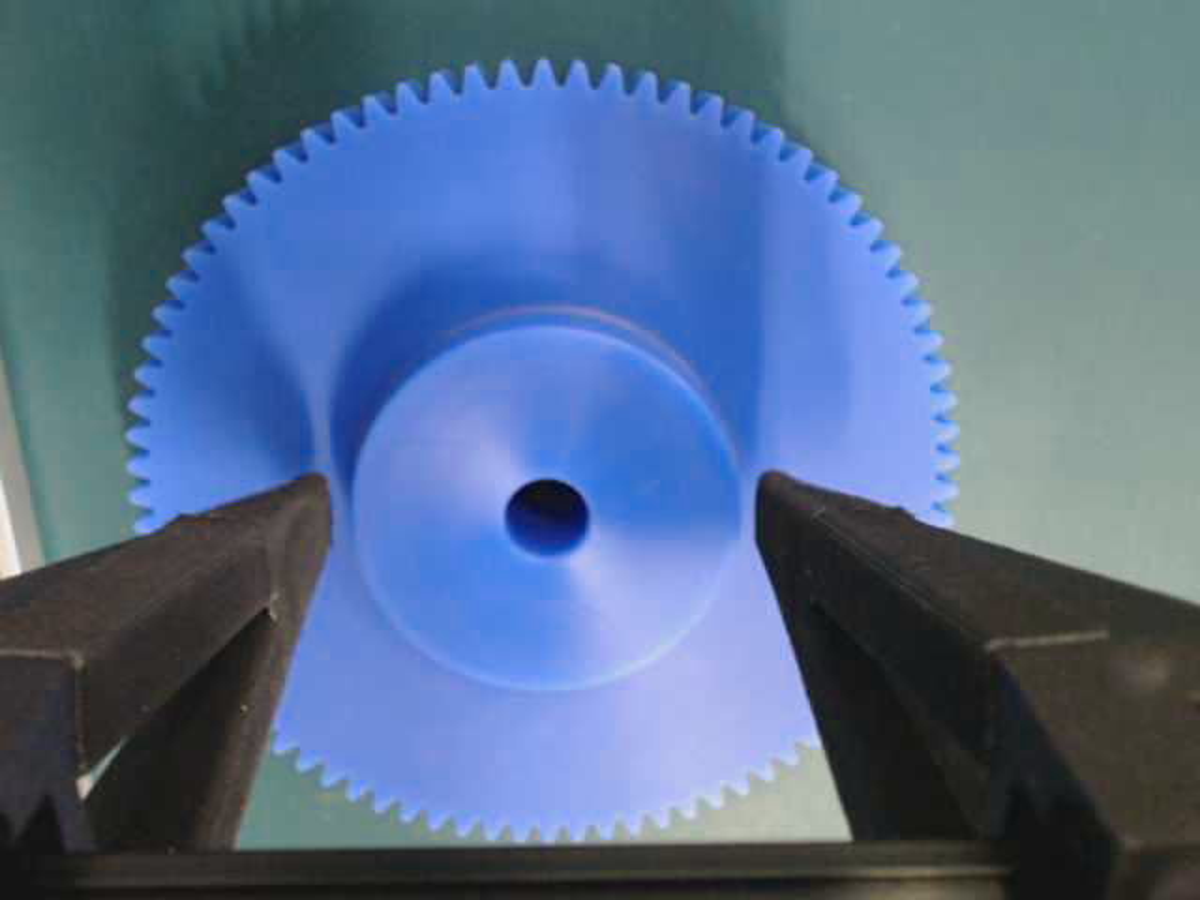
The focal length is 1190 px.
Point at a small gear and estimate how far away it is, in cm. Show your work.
Position in the image: (546, 516)
Endpoints: (344, 111), (756, 771)
Apparent span = sqrt((756 - 344)^2 + (771 - 111)^2) = 778 px
Real span: about 11.6 cm
Depth = focal length * real span / apparent span = 1190 * 11.6 / 778 = 17.7 cm
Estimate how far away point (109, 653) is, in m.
0.104
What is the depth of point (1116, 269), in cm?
18.8
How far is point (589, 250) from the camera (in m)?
0.166
